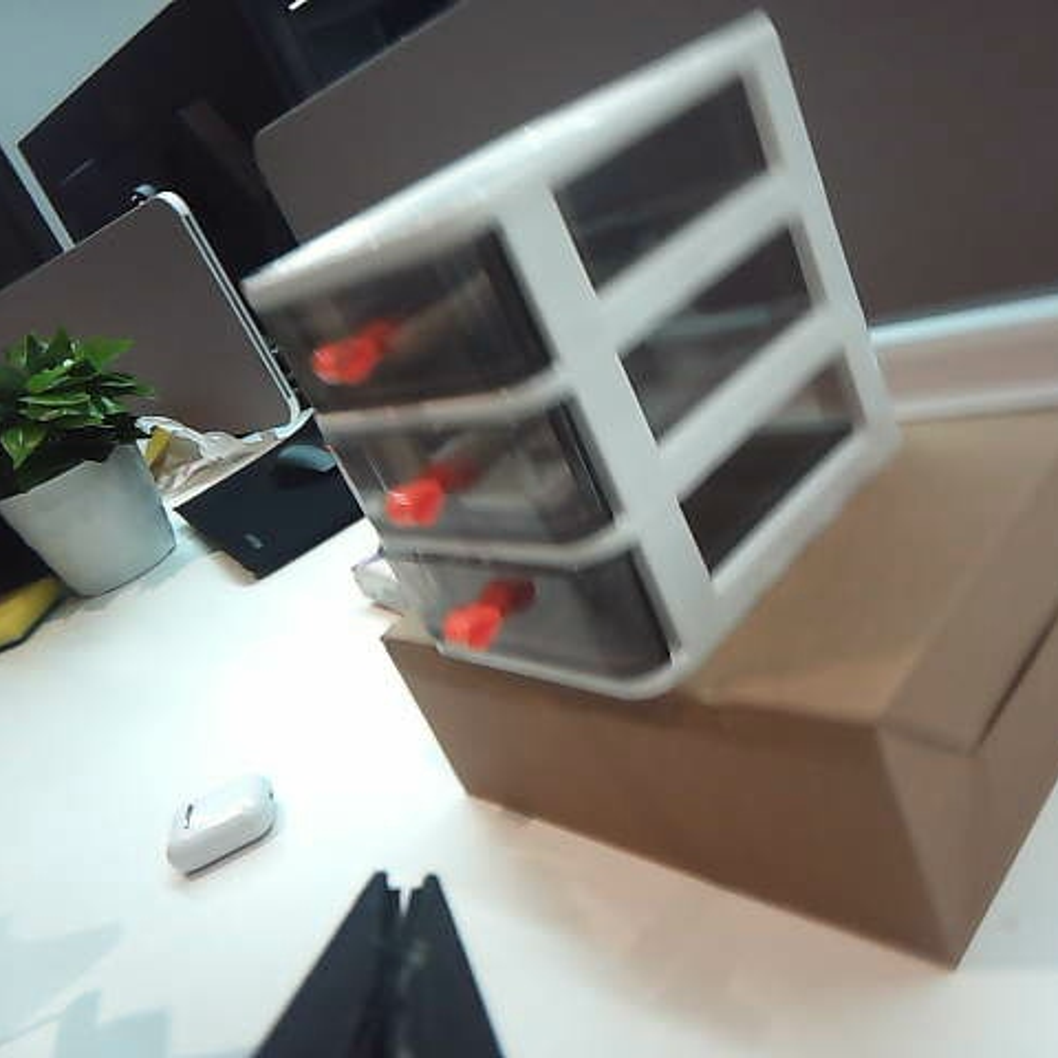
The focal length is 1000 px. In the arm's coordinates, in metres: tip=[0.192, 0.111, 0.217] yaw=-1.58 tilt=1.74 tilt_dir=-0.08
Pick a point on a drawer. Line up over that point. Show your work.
Drawer: pixel (600, 364)
Going straight down, the gripper lands: below the image
Offset right in the image ≈ 0.035 m
Offset up in the image ≈ 0.209 m
Image right, in the arm's axes = (cos(yaw), sin(yaw)) = (cos(-1.58), sin(-1.58)) = (-0.009, -1.000)
Image up, in the arm's axes = (-sin(yaw), cos(yaw)) = (1.000, -0.009)
Move = offset right · image right + offset up · image up = 0.035 · (-0.009, -1.000) + 0.209 · (1.000, -0.009) = (0.209, -0.037) m
Goal = tip + move = (0.192, 0.111) + (0.209, -0.037) = (0.401, 0.074) m
Distance to move = √(0.209² + (-0.037)²) = 0.212 m
Lined up before the move (within 0.02 m)? 0.212 ≥ 0.02, so no
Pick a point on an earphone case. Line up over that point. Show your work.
Earphone case: pixel (221, 823)
Going straight down, the gripper lands: below the image
Offset right in the image ≈ -0.221 m
Offset up in the image ≈ 0.344 m
Image right, in the arm's axes = (cos(yaw), sin(yaw)) = (cos(-1.58), sin(-1.58)) = (-0.009, -1.000)
Image up, in the arm's axes = (-sin(yaw), cos(yaw)) = (1.000, -0.009)
Move = offset right · image right + offset up · image up = -0.221 · (-0.009, -1.000) + 0.344 · (1.000, -0.009) = (0.346, 0.218) m
Goal = tip + move = (0.192, 0.111) + (0.346, 0.218) = (0.538, 0.329) m
Distance to move = √(0.346² + 0.218²) = 0.409 m
Lined up before the move (within 0.02 m)? 0.409 ≥ 0.02, so no
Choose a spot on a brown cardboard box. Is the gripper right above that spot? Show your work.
Brown cardboard box: pixel (821, 730)
Going straight down, the gripper lands: below the image
Offset right in the image ≈ 0.058 m
Offset up in the image ≈ 0.169 m
Image right, in the arm's axes = (cos(yaw), sin(yaw)) = (cos(-1.58), sin(-1.58)) = (-0.009, -1.000)
Image up, in the arm's axes = (-sin(yaw), cos(yaw)) = (1.000, -0.009)
Move = offset right · image right + offset up · image up = 0.058 · (-0.009, -1.000) + 0.169 · (1.000, -0.009) = (0.168, -0.060) m
Goal = tip + move = (0.192, 0.111) + (0.168, -0.060) = (0.360, 0.051) m
Distance to move = √(0.168² + (-0.060)²) = 0.178 m
Lined up (within 0.02 m)? 0.178 ≥ 0.02, so no
